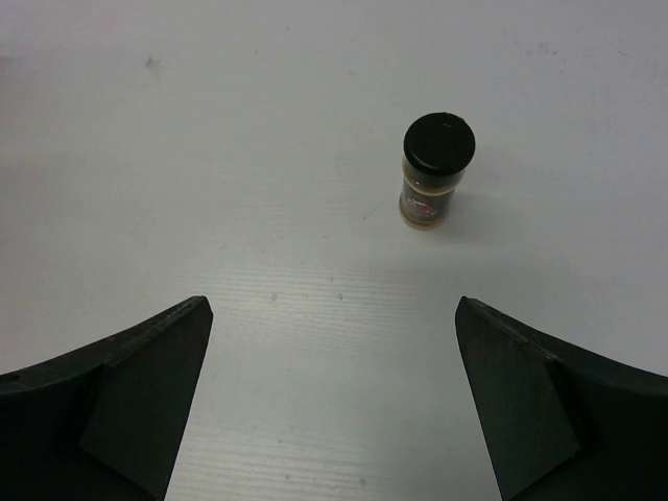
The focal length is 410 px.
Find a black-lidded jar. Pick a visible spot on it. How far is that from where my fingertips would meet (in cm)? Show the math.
Where the fingertips would meet: at (330, 306), depth ≈ 14.9 cm
Black-lidded jar: at (439, 141), depth ≈ 23.4 cm
Ahead = object depth − fingertip depth = 23.4 − 14.9 = 8.5 cm
Right of the fingertips ≈ 6.2 cm
Down from the fingertips ≈ -8.2 cm
Straight-line distance = √(ahead² + right² + down²) = √(8.5² + 6.2² + (-8.2)²) = 13.3 cm
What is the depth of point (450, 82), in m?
0.361
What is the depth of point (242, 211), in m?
0.350
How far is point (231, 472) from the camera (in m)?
0.295
